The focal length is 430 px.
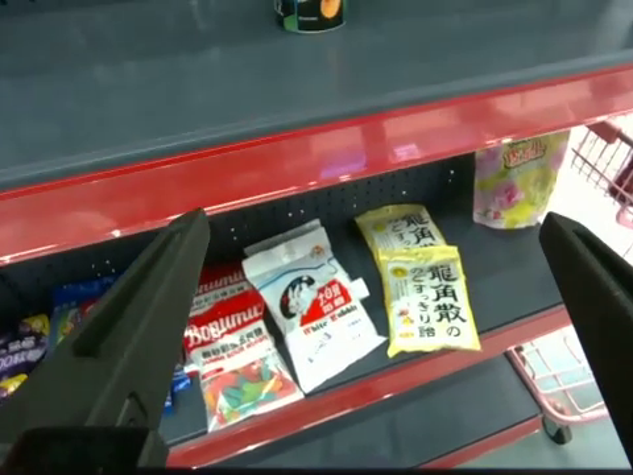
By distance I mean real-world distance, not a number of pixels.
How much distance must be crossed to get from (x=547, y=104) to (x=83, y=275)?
0.674m

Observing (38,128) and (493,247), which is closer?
(38,128)

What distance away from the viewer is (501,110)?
0.999ft

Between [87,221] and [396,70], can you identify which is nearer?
[87,221]

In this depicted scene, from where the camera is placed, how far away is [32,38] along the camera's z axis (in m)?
0.409

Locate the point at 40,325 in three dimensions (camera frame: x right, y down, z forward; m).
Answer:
(-0.410, 0.132, 0.666)

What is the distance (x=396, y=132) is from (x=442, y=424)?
2.711 feet

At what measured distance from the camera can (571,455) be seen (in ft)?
3.180

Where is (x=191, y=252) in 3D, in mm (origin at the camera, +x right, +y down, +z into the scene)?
(-33, 4, 117)

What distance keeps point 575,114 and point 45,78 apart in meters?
0.412

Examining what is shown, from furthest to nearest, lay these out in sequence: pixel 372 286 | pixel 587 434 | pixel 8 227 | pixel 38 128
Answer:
1. pixel 587 434
2. pixel 372 286
3. pixel 38 128
4. pixel 8 227

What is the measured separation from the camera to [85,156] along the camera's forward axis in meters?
0.265

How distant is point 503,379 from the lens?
0.979m

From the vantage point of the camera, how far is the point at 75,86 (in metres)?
0.336

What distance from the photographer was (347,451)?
2.935 feet

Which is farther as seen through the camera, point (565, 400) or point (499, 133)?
point (565, 400)

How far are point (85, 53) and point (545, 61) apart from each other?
374 millimetres

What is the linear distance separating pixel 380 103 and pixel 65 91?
23.3cm

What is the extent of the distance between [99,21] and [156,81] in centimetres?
16.1

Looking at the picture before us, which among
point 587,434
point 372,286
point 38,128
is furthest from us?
point 587,434

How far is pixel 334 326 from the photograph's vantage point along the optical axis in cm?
61.6

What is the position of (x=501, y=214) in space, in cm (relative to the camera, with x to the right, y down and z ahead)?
(33.3, -4.0, 75.1)

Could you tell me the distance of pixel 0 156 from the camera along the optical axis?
272 millimetres
